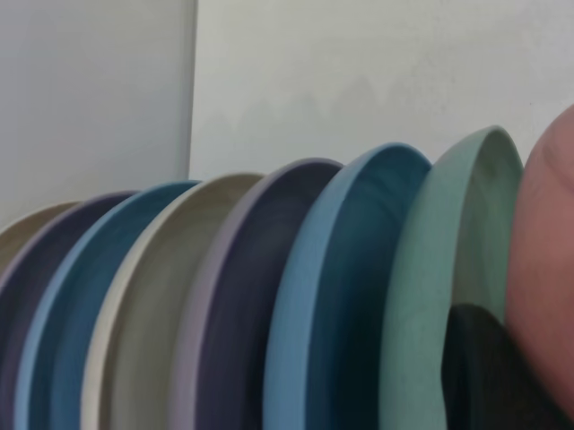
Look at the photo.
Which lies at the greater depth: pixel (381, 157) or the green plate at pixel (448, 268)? Pixel (381, 157)
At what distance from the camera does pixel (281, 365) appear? 164 mm
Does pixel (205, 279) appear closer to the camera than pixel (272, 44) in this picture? Yes
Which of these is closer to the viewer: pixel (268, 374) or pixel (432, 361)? Pixel (432, 361)
